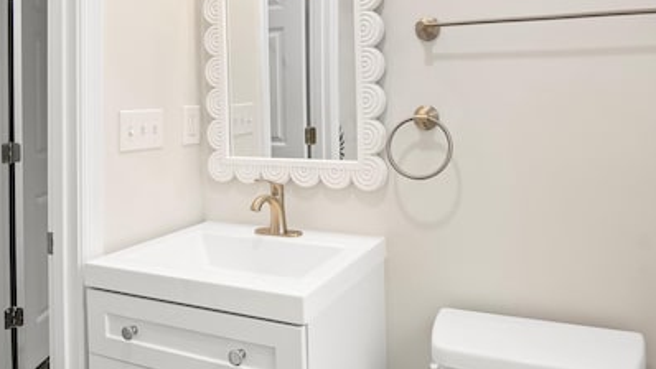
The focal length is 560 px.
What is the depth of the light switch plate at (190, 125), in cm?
184.6
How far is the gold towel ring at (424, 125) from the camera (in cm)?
152.5
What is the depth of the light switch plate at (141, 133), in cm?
163.9
